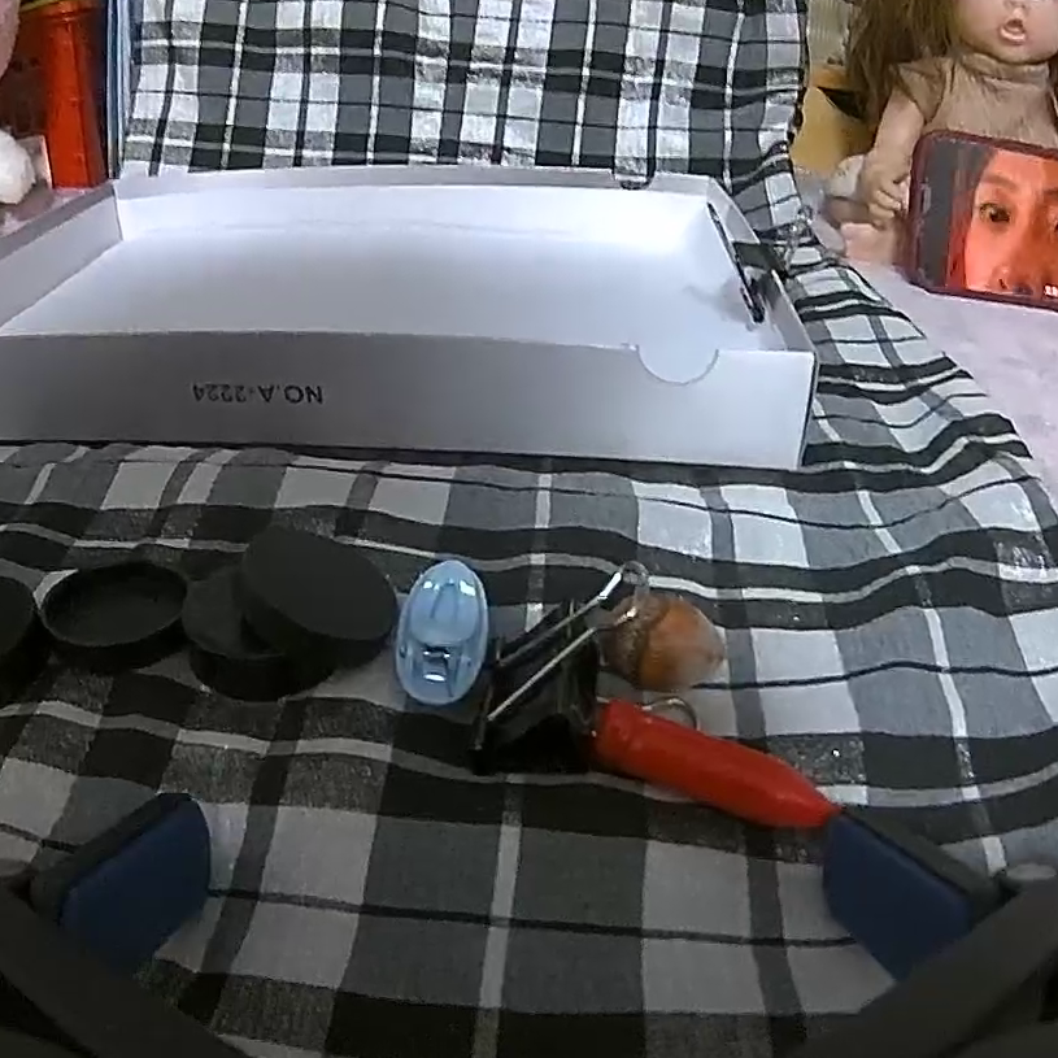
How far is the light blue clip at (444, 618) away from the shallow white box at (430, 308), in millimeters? 193 millimeters
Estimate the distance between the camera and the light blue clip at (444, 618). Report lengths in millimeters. 191 millimeters
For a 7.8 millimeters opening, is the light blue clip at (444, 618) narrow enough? No
